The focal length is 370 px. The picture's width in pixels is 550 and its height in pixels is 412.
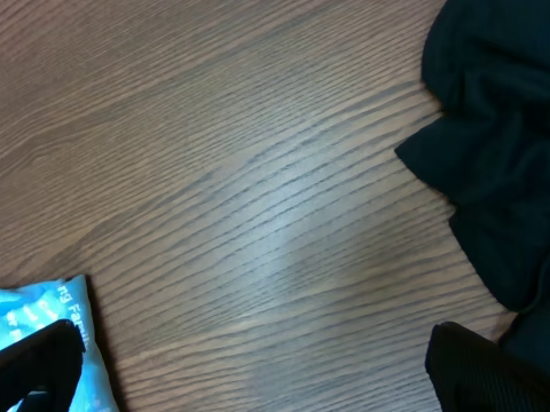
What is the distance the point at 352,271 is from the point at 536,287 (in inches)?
4.77

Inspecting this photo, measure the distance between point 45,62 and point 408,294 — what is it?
37.9cm

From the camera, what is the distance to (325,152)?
29.7cm

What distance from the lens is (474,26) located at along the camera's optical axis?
0.263 m

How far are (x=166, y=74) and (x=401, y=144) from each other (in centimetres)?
20.3

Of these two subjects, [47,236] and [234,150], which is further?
[47,236]

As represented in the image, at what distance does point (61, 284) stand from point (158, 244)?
0.095 meters

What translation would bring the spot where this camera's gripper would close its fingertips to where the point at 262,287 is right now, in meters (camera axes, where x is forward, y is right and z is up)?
(0.209, -0.005, -0.032)

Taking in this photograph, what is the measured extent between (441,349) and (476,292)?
0.716 ft

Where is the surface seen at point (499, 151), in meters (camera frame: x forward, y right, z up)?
(0.256, 0.150, 0.037)

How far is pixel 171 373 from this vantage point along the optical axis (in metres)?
0.315

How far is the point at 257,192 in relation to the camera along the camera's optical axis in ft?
0.999

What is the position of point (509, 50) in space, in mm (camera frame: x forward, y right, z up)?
(257, 158, 105)

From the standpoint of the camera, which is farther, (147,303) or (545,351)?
(147,303)

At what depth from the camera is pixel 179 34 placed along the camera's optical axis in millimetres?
315

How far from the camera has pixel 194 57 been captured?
12.33 inches

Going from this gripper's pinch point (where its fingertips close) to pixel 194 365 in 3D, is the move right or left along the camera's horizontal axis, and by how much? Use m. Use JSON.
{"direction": "left", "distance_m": 0.063}

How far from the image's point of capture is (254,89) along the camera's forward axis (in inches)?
12.02

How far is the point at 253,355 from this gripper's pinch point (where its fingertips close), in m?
0.228

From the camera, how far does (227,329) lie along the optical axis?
308mm

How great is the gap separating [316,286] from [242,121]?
0.147 meters

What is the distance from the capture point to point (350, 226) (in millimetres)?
294

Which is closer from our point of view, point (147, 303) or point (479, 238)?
point (479, 238)

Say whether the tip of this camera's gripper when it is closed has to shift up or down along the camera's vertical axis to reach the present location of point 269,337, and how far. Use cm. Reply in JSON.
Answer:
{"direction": "down", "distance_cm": 7.2}

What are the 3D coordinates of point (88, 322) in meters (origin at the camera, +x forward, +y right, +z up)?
(0.312, -0.161, -0.101)
